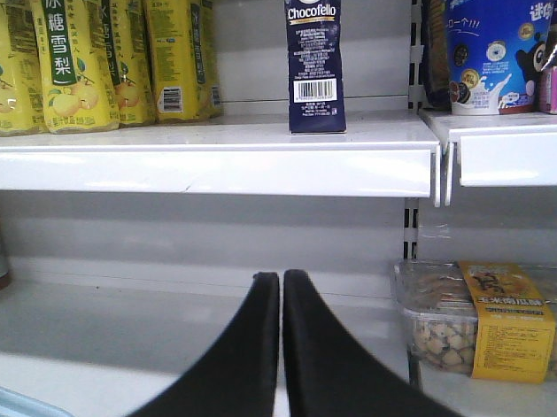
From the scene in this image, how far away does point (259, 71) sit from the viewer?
1.999ft

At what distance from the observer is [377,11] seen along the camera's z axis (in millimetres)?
551

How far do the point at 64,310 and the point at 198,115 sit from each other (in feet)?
1.391

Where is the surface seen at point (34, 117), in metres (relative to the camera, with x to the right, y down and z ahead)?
(-0.247, -0.092, 0.441)

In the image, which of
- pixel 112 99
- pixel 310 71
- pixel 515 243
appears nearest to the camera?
pixel 310 71

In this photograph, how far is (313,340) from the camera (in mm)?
83

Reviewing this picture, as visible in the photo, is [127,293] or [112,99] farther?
[127,293]

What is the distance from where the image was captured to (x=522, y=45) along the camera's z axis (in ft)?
1.131

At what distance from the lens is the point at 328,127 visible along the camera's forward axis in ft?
1.059

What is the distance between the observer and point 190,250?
726mm

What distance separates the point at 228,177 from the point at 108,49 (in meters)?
0.274

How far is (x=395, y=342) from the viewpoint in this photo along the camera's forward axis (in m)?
0.589

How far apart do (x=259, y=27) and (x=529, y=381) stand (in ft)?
1.767

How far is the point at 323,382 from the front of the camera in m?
0.069

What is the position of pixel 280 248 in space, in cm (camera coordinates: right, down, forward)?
(0.3, 6.2, 68.2)

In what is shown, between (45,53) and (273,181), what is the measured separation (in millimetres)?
280

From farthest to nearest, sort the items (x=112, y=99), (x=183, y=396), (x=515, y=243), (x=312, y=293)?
(x=515, y=243) → (x=112, y=99) → (x=312, y=293) → (x=183, y=396)

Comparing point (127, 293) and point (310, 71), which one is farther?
point (127, 293)

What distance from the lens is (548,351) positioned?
1.503 feet

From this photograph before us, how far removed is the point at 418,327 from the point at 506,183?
0.312 metres

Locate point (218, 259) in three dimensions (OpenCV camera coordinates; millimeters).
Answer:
(-99, 84, 718)

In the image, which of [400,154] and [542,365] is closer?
[400,154]

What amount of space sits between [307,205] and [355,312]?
0.577 ft
